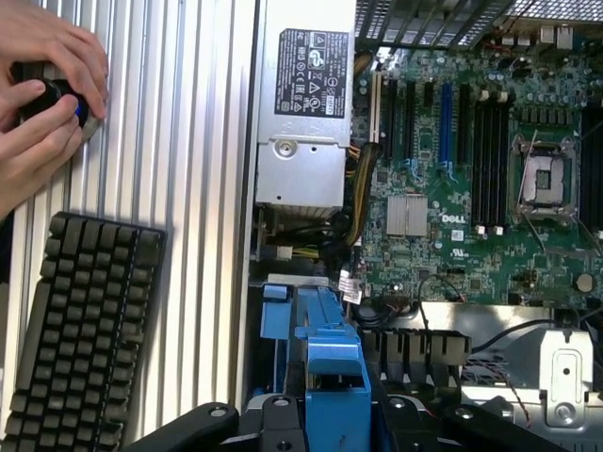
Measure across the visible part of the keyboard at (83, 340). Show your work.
True size ≈ 11.7 cm
Endpoints: (27, 328), (139, 353)
Size in the image = √((139 − 27)² + (353 − 328)²) = 115 px
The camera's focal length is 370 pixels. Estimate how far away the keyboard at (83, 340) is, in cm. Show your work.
Distance from the camera = focal length × true size ÷ size in the image = 370 × 11.7 ÷ 115 = 37.6 cm
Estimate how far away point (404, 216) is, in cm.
39.7
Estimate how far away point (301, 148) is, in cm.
26.3
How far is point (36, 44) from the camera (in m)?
0.373
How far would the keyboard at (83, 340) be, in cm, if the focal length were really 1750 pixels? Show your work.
Distance from the camera = focal length × true size ÷ size in the image = 1750 × 11.7 ÷ 115 = 178.0 cm
